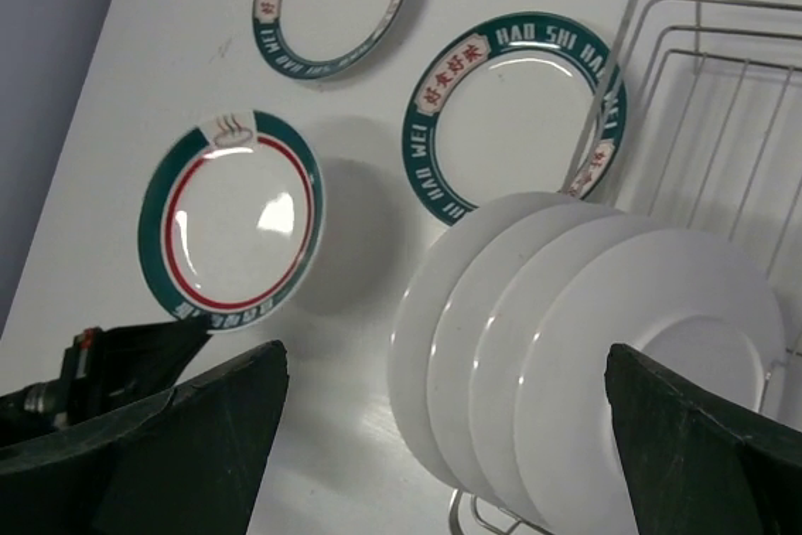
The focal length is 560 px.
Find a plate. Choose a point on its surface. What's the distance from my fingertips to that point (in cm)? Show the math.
Where the fingertips would meet: at (443, 355), depth ~ 14.9 cm
Plate: at (231, 218), depth ~ 50.6 cm
Ahead = object depth - fingertip depth = 50.6 - 14.9 = 35.7 cm
Right of the fingertips ~ -20.7 cm
Down from the fingertips ~ -8.0 cm
Straight-line distance = sqrt(ahead**2 + right**2 + down**2) = sqrt(35.7**2 + (-20.7)**2 + (-8.0)**2) = 42.0 cm
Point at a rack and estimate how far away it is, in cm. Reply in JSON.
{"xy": [765, 143], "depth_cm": 40.3}
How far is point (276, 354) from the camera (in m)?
0.14
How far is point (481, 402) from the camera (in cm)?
29.5
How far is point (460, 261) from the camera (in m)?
0.30
